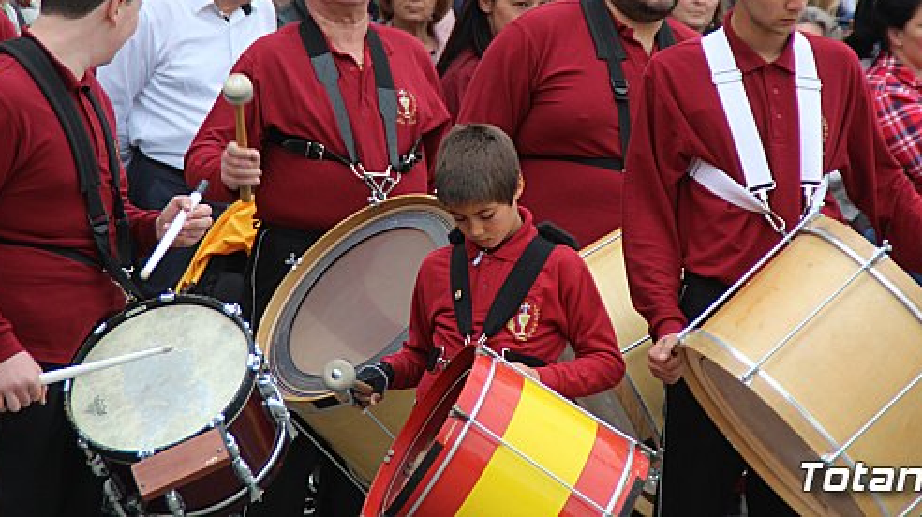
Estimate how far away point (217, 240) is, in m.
10.489
